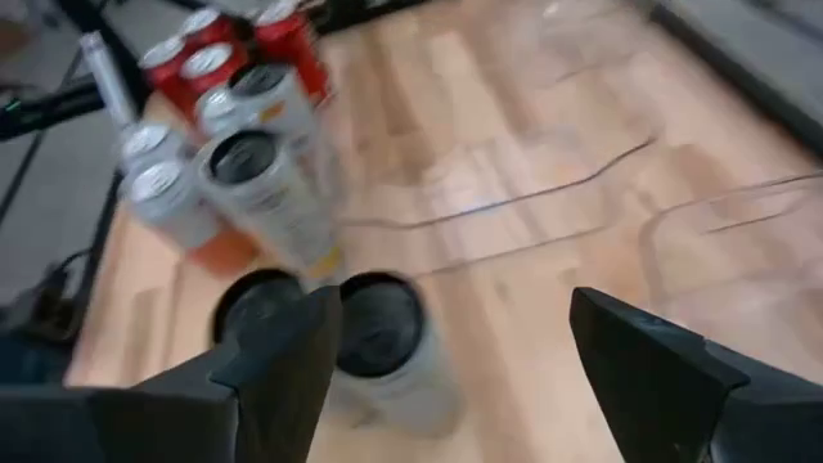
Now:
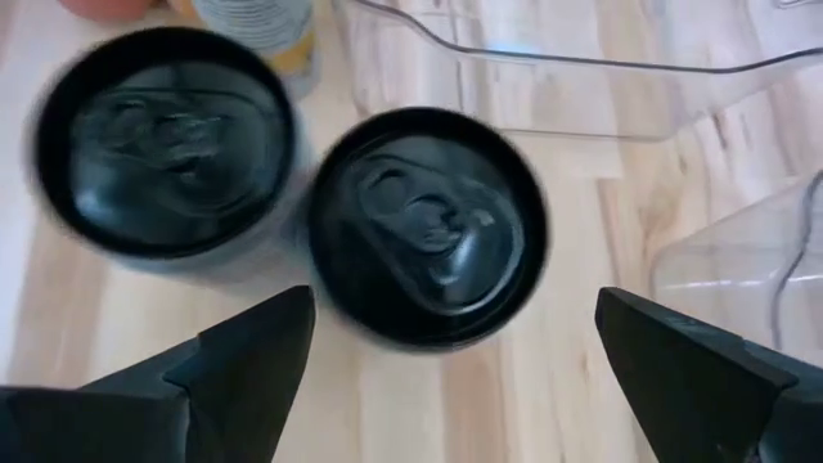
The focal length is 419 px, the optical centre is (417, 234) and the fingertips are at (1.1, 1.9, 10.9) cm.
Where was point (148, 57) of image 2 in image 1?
[248, 285]
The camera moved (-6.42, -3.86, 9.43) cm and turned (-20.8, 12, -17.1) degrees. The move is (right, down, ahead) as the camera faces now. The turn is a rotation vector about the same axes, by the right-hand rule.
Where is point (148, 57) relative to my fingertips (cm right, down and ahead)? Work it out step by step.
Same point in image 1: (248, 285)
Lens distortion: small
With the camera's turn undone = (248, 285) rotated by (20.8, -12, 17.1) degrees = (139, 52)
Disparity in x = 139 − 148 = -9 px, too small to triangulate
Depth by eye ≈ 10.1 cm
Right of the camera = (x − centre x) × depth / focal length = (148 − 417) × 10.1 / 419 = -6.5 cm
Down from the camera = (y − centre y) × depth / focal length = (57 − 234) × 10.1 / 419 = -4.3 cm
Offset = (right, down, depth) − fingertips = (-6.5, -4.3, 10.1) − (1.1, 1.9, 10.9) = (-7.6, -6.2, -0.8) cm
Between the fingers? no
